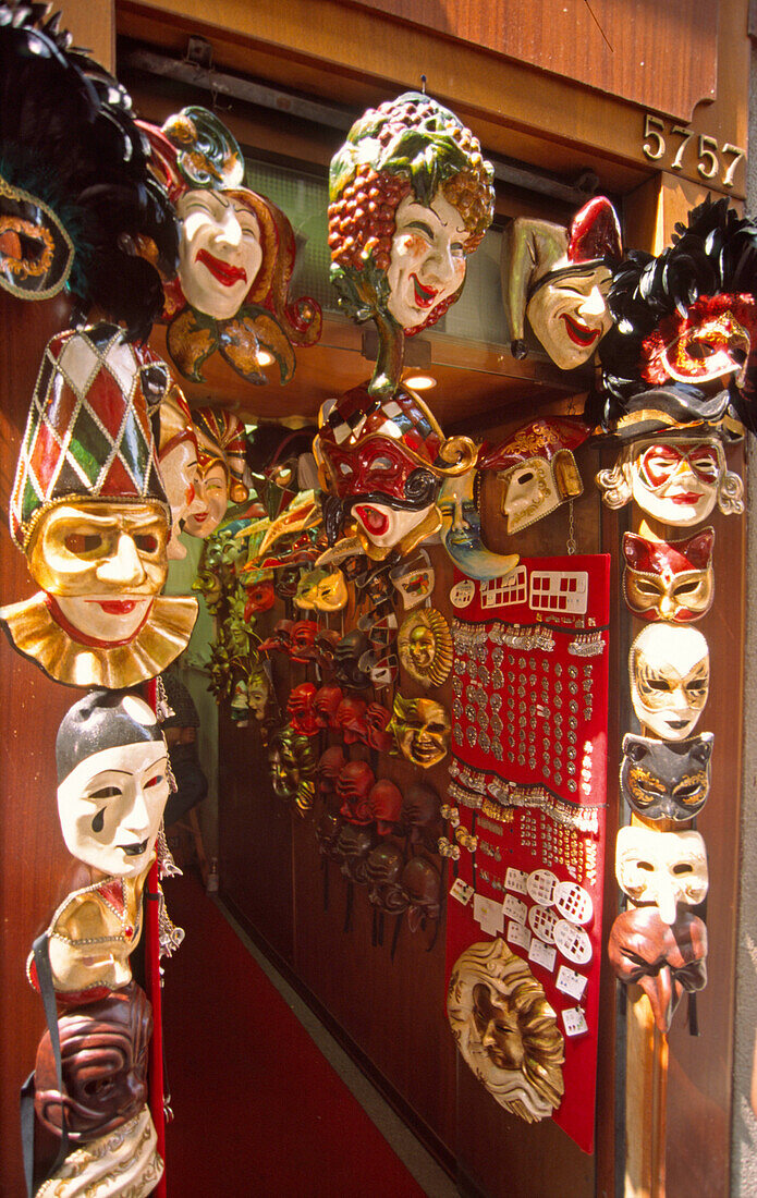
Give me the depth of the harlequin mask at (110, 781). Answer in feet.
3.6 ft
How far is the diamond pattern hat at (90, 427) from the spot at (454, 224) (feet)?
2.3 ft
depth from camera for the diamond pattern hat
Answer in feet.
3.6 ft
Is the spot at (366, 506) located more distant from the camera compared to the spot at (47, 642)?
yes
What's the camera's distance to the spot at (410, 50) (feet)?
4.9 ft
What's the camera depth reading for the spot at (454, 224) (feet)?
4.5 ft
